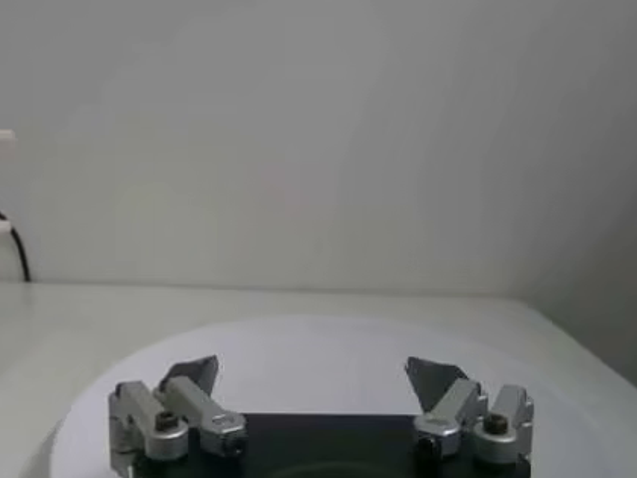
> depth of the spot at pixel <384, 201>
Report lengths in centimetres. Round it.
62 cm
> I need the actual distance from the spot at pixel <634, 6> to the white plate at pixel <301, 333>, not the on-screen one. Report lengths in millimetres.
522 mm
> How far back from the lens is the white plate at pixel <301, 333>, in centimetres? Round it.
43 cm
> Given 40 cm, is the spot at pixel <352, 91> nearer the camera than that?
no
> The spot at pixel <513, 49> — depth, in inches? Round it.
23 in
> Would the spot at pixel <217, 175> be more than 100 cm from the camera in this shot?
no
